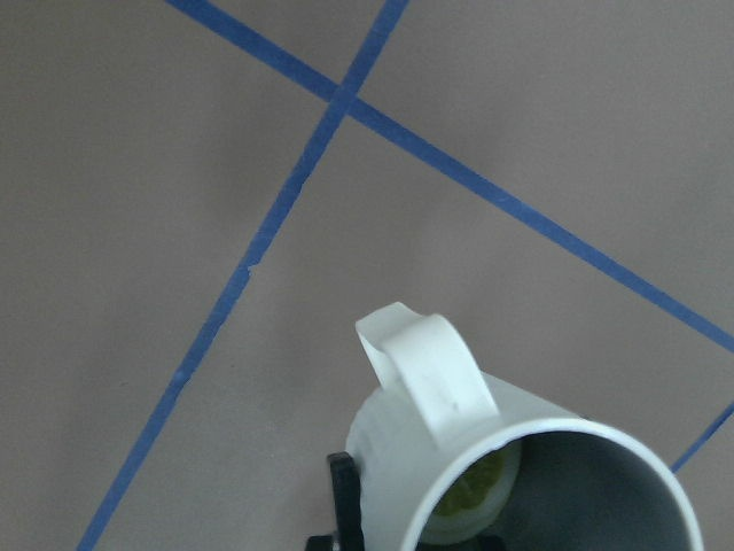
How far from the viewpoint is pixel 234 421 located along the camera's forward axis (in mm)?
336

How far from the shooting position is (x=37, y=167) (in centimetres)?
25.3

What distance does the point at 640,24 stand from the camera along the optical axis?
10.90 inches

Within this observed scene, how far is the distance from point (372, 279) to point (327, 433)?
0.375 feet

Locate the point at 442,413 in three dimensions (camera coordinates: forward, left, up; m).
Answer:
(0.127, -0.018, -0.032)

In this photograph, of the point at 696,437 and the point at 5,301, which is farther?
the point at 696,437

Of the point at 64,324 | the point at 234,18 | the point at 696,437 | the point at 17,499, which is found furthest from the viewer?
the point at 696,437

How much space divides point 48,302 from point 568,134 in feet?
0.968

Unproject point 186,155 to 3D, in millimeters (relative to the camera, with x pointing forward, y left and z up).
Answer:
(263, 89, 61)

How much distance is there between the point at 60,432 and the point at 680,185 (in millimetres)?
401

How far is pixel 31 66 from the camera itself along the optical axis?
235mm

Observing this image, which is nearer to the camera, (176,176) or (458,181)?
(176,176)

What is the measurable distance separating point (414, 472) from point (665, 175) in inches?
10.86

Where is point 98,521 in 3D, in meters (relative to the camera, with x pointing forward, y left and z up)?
(0.341, 0.173, -0.156)

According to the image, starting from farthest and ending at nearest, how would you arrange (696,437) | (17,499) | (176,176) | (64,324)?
(696,437) > (17,499) > (64,324) > (176,176)

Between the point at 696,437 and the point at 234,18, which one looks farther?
the point at 696,437

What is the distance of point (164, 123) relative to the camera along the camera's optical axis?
0.838ft

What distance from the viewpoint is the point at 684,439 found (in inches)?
16.79

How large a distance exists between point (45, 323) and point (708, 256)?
1.328 feet

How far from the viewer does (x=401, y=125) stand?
0.277 m

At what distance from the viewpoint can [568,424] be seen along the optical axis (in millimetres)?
131

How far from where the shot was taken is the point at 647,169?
31.4 centimetres
